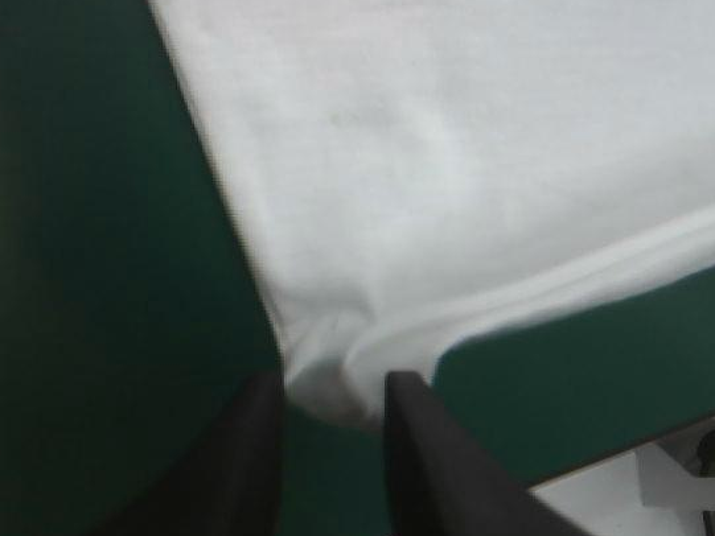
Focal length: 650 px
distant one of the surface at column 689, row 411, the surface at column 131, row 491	surface at column 689, row 411
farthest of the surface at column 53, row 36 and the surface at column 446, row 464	surface at column 53, row 36
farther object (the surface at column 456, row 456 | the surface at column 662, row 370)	surface at column 662, row 370
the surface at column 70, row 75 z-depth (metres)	0.13
